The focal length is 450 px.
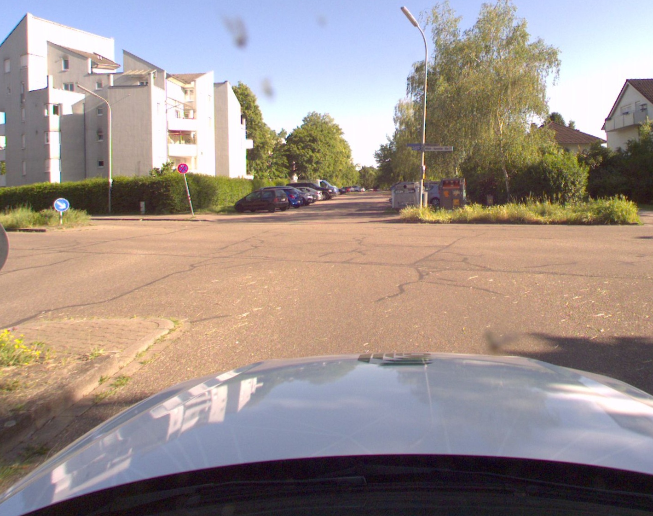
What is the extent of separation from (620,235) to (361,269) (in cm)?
777

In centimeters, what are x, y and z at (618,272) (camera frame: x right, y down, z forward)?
(484, 26, 693)

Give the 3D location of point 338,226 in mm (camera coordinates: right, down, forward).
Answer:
(554, -1332, 18689)

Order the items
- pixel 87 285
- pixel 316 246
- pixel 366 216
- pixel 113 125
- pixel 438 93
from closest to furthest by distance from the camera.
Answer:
pixel 87 285
pixel 316 246
pixel 366 216
pixel 438 93
pixel 113 125

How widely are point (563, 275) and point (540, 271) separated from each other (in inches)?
20.3

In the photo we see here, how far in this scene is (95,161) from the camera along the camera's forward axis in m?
49.4

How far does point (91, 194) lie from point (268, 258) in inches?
1203

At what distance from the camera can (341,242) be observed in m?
12.6

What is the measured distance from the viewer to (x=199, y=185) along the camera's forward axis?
34079 mm

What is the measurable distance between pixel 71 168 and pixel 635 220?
50643 millimetres

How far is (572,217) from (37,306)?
16.3 metres

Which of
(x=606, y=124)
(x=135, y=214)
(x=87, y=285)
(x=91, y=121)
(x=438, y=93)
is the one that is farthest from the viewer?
(x=91, y=121)

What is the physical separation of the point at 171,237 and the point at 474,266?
11840 mm

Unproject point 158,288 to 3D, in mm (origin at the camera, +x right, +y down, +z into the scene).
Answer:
(-2546, 420, 7536)

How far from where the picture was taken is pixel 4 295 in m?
8.25

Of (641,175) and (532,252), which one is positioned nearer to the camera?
(532,252)

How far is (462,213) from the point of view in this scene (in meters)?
18.7

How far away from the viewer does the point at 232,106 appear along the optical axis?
6301cm

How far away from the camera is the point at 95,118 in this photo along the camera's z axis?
4880 centimetres

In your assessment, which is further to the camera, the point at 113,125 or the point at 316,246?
the point at 113,125

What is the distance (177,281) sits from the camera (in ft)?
27.0

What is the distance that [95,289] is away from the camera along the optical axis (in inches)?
316

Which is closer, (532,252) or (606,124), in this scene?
(532,252)
